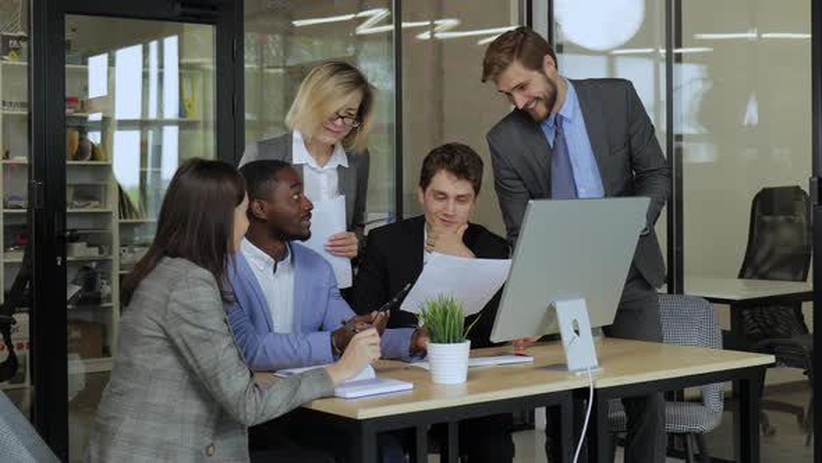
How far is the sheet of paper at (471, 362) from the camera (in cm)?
323.2
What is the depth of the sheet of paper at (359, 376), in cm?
291.4
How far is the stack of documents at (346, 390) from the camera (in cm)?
275.4
